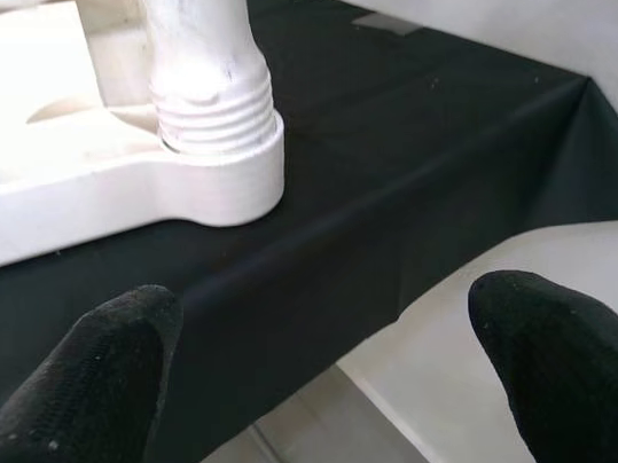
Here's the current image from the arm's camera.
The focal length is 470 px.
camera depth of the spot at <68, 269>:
9.1 inches.
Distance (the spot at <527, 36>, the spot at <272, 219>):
12.3 inches.
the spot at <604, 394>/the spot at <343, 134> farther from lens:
The spot at <343, 134>.
